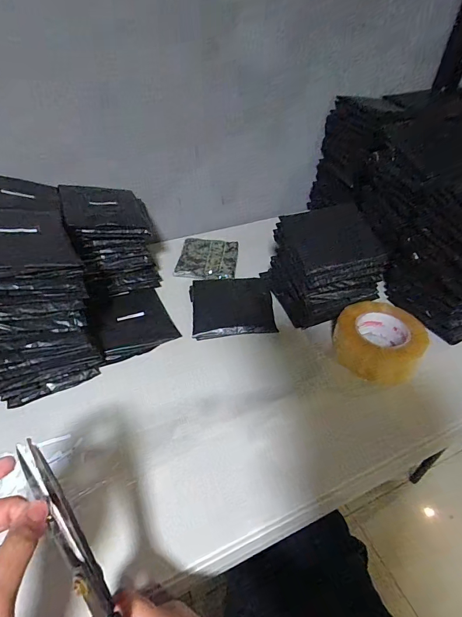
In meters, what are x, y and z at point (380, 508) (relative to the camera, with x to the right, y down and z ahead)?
(0.431, 0.577, 1.059)

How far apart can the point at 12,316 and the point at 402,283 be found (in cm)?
62.5

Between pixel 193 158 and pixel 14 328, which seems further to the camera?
pixel 193 158

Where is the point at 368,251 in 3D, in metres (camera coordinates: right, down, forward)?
(0.214, -0.089, 0.570)

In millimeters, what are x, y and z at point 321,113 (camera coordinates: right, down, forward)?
(199, -429, 805)

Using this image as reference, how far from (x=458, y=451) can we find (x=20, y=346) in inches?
53.13

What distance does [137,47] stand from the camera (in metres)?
0.616

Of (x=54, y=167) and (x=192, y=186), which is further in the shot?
(x=192, y=186)

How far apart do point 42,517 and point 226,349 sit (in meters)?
0.370

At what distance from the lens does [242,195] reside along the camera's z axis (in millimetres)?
853

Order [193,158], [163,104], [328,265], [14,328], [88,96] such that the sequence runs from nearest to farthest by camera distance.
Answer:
[14,328] → [328,265] → [88,96] → [163,104] → [193,158]

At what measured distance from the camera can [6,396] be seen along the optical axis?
1.585 feet

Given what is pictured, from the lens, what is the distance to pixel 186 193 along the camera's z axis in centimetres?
78.9

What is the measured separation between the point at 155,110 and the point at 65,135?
169 millimetres

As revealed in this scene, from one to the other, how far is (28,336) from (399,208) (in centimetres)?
62.0

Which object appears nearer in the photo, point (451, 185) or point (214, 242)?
point (451, 185)

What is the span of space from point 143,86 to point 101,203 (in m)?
0.225

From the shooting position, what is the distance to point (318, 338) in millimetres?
618

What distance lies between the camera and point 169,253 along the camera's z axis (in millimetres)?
770

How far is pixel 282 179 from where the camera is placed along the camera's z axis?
0.875m

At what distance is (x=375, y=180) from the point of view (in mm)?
680

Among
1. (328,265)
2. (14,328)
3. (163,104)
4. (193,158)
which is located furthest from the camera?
(193,158)

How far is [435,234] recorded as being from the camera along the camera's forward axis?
586mm
